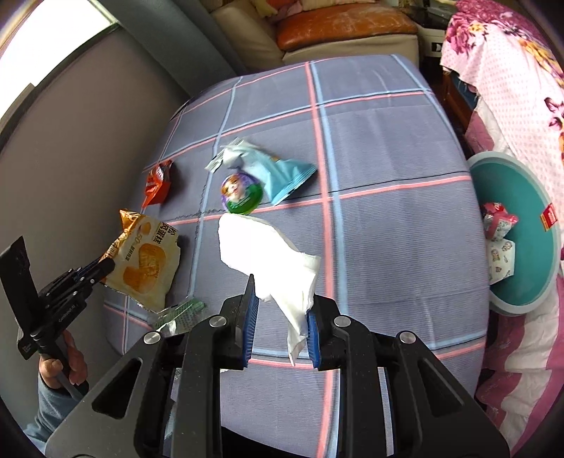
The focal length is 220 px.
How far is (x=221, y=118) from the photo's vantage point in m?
0.362

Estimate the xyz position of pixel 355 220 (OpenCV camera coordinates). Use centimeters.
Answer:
(7.2, -0.7, 19.5)

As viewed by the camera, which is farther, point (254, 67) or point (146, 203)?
point (254, 67)

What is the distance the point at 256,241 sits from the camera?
0.373 ft

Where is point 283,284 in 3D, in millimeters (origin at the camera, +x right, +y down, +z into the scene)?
(2, 27, 100)

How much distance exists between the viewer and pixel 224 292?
0.727ft

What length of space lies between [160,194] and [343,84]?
1.103 feet

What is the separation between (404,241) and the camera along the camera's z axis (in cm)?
16.8

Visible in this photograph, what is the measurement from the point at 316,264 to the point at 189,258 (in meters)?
0.211

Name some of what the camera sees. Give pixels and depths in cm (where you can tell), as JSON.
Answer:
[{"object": "white tissue", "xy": [261, 243], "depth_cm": 11.2}, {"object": "pink floral quilt", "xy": [511, 70]}, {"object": "teal round bin", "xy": [529, 197]}, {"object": "small green clear wrapper", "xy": [180, 314]}, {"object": "light blue wrapper", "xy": [271, 169], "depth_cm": 21.7}]

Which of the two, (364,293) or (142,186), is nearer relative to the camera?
(364,293)

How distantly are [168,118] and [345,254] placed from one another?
0.784 m

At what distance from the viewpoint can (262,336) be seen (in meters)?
0.187

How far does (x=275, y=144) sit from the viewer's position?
0.893ft

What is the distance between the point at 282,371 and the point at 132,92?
2.673ft

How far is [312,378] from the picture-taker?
0.510 feet

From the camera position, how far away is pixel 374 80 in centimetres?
25.4
